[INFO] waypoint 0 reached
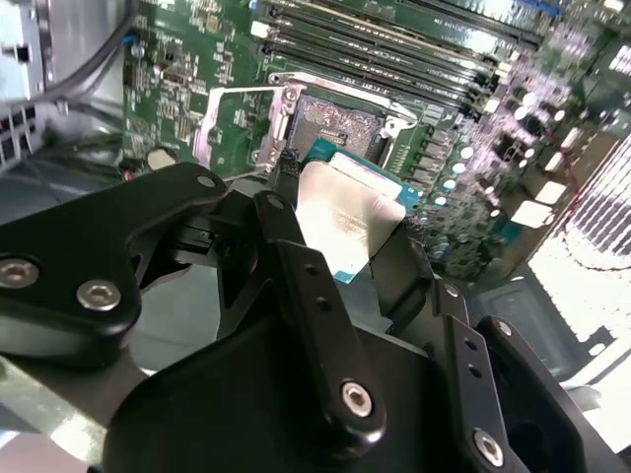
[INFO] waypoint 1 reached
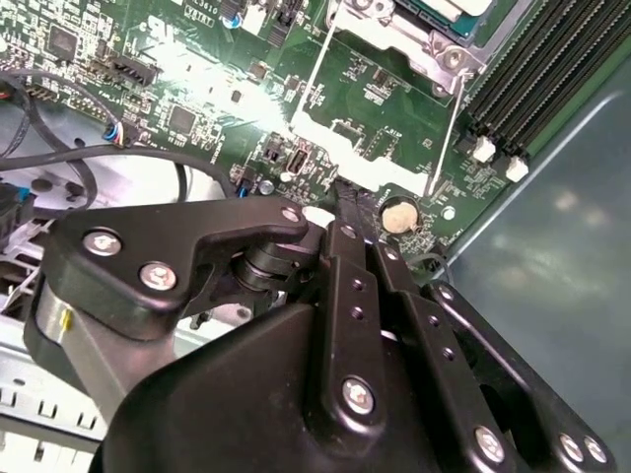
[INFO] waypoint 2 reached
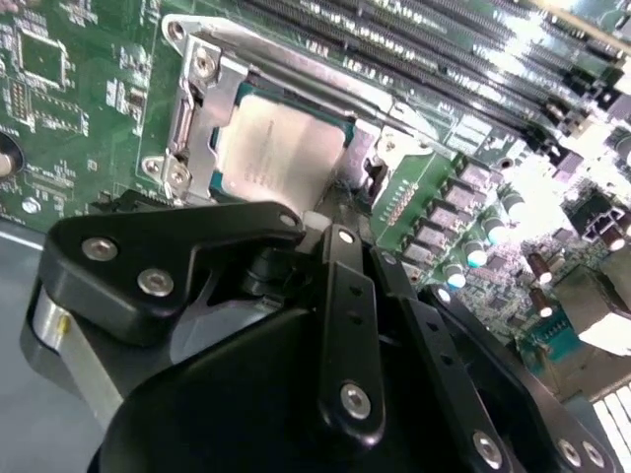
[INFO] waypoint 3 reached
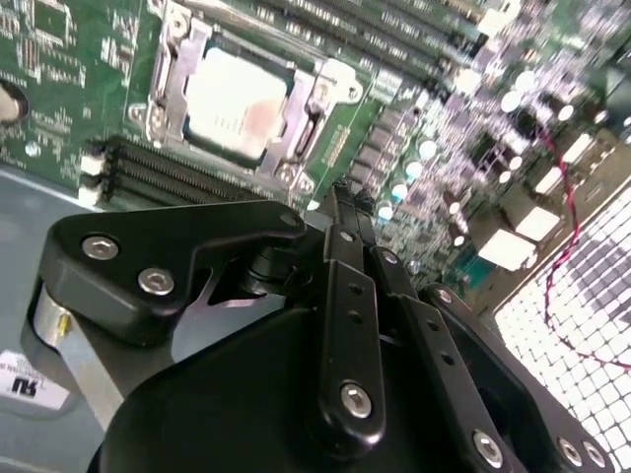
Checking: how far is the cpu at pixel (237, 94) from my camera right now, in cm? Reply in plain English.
The depth is 18.1 cm.

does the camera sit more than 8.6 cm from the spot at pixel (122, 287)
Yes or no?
no

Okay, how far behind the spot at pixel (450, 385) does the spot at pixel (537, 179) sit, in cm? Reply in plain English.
Around 11.4 cm, I think.

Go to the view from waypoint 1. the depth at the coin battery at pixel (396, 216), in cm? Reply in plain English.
21.3 cm or so.

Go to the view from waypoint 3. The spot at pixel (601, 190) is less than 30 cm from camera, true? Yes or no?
yes

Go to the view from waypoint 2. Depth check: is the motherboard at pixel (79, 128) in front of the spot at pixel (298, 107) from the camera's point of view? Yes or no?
no

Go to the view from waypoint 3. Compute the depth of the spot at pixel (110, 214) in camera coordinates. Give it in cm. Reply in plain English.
I'd estimate 8.0 cm.

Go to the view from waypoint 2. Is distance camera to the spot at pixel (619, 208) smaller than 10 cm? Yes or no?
no

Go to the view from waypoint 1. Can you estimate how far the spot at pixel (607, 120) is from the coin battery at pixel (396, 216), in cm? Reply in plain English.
They're about 10.2 cm apart.

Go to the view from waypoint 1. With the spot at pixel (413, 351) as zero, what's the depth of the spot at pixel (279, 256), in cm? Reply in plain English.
The spot at pixel (279, 256) is 2.7 cm farther back.

